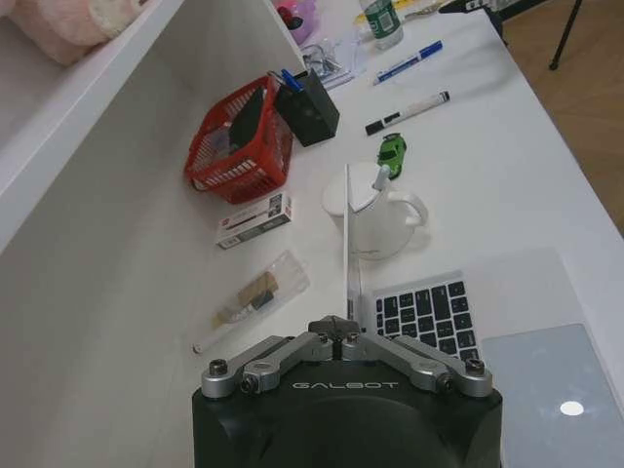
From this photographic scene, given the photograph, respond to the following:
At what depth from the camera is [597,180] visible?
1178 millimetres

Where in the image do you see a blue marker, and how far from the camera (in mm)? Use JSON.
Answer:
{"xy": [409, 60], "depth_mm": 731}

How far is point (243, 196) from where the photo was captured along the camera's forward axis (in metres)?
0.740

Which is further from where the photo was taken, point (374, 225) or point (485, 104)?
point (485, 104)

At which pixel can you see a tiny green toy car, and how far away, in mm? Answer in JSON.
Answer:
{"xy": [393, 152], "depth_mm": 579}

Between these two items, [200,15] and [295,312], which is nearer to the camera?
[295,312]

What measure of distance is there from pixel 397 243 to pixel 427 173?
13.2cm

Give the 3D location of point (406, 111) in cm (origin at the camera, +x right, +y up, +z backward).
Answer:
(15.3, 21.2, -63.6)

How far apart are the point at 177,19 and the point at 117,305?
539 mm

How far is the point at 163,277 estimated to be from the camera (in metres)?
0.611

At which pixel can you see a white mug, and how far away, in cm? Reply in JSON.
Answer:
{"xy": [380, 214], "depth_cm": 44.7}

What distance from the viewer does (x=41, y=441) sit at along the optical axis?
405 millimetres

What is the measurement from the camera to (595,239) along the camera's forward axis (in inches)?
14.69

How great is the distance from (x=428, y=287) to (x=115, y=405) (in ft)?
1.355

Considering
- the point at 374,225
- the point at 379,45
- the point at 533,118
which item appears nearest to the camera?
the point at 374,225

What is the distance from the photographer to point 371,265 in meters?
0.500

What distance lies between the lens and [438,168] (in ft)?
1.773

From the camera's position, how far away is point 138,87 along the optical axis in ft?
2.266

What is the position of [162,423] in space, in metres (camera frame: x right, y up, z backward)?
(-0.210, -0.256, -0.531)

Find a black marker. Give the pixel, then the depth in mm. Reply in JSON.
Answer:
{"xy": [409, 112], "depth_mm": 635}

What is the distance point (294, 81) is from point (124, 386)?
0.558m
